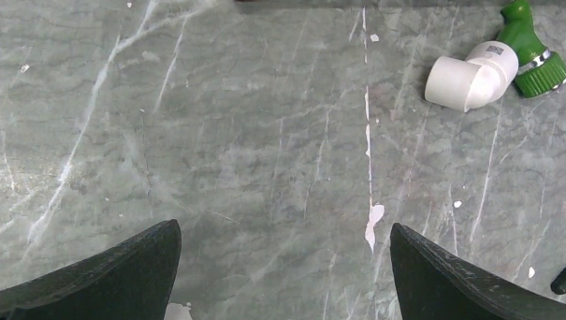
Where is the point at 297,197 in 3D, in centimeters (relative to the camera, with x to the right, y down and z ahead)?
(0.9, 2.4, 25.4)

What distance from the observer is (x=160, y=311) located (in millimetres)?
127

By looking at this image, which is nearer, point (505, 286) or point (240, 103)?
point (505, 286)

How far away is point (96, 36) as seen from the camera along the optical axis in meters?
0.22

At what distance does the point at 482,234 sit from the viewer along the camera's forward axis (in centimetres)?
31.9

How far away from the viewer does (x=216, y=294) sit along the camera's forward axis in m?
0.23

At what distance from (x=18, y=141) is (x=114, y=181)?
0.05 metres

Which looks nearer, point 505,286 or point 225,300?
point 505,286

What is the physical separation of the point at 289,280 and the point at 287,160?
74 millimetres

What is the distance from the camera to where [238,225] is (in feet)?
0.77

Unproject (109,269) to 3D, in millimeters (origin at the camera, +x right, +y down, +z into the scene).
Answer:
(-40, 26, 95)

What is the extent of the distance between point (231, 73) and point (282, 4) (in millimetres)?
61

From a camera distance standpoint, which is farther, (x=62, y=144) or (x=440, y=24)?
(x=440, y=24)

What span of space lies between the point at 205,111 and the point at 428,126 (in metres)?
0.17

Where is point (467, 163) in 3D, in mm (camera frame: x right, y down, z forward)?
(150, 3, 321)

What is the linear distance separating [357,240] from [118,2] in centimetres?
20.1

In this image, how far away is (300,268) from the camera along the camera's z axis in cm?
24.9

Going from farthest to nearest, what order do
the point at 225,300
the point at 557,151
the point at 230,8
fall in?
the point at 557,151 > the point at 230,8 > the point at 225,300

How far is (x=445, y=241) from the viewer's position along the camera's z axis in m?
0.30

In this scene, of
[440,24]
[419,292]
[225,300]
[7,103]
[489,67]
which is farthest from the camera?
[440,24]

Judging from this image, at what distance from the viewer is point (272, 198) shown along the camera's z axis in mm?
247

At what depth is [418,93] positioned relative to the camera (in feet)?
1.01
